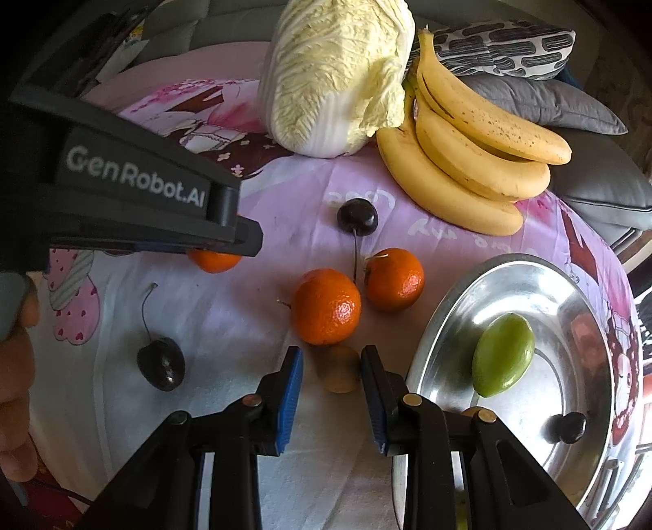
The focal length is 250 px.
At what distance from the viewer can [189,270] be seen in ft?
0.493

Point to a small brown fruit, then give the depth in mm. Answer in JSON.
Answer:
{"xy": [338, 369], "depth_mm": 121}

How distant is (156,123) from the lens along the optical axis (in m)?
0.224

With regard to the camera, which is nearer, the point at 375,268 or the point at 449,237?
the point at 375,268

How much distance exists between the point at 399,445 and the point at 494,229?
0.663 feet

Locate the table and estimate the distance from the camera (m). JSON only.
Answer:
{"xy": [245, 326], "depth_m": 0.138}

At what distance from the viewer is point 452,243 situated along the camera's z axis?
18.2 centimetres

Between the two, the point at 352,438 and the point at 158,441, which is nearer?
the point at 158,441

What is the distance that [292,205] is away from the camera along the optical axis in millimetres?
178

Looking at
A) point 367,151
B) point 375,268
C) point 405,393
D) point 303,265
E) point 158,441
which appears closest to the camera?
point 158,441

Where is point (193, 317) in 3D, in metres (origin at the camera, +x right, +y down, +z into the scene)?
(-0.084, 0.018, 0.137)

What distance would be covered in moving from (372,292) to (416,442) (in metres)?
0.089

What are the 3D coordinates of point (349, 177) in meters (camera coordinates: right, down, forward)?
(0.016, -0.093, 0.196)

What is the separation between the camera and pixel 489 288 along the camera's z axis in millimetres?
141

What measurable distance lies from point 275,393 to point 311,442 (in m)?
0.053

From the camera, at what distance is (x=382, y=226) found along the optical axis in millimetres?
179

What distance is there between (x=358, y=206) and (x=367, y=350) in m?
0.097

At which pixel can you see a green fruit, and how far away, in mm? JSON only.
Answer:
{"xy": [503, 355], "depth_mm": 114}

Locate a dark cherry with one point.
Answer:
(567,427)

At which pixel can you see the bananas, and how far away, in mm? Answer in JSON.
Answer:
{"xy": [469, 163], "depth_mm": 153}

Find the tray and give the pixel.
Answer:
(579, 326)

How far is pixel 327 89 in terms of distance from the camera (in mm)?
128

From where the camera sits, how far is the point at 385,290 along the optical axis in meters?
0.133
